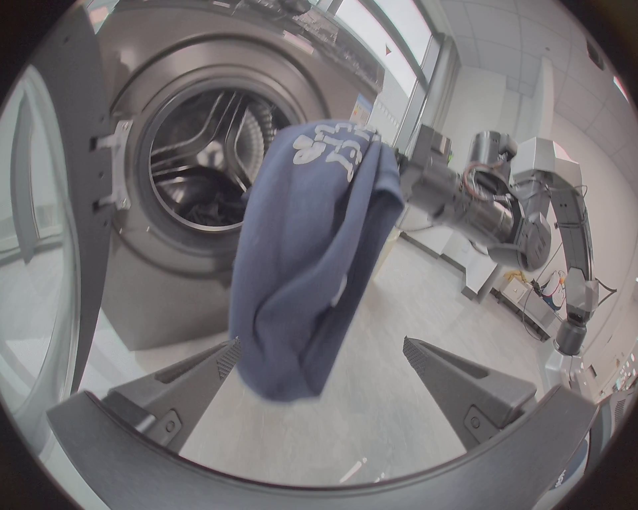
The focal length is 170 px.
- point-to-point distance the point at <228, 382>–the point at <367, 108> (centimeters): 78.2
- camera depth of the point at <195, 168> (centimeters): 41.7
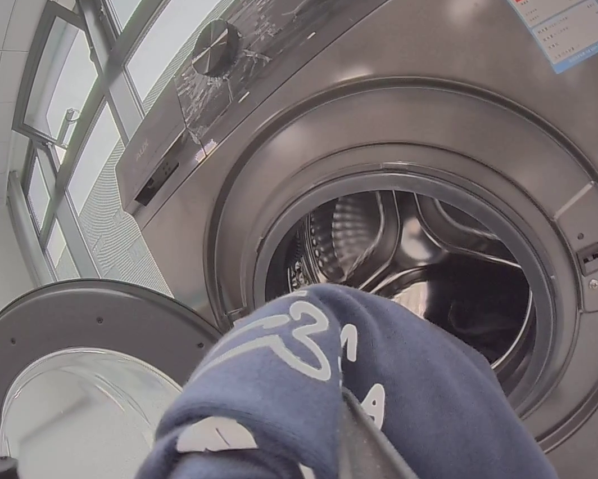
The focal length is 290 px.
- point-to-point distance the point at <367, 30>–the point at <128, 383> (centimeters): 44.1
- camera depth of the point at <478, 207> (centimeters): 20.6
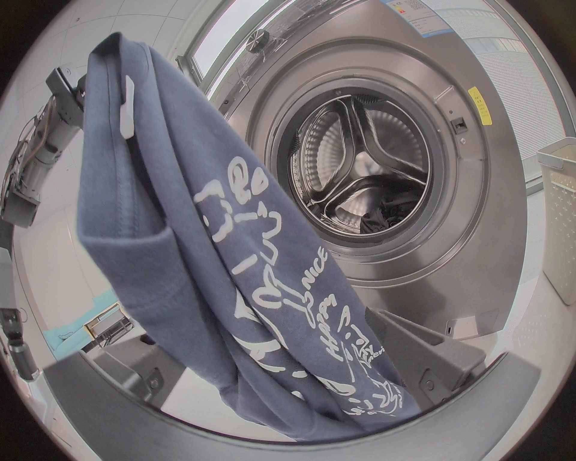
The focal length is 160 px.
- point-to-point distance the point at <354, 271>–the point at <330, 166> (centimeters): 37.4
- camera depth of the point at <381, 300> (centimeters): 29.7
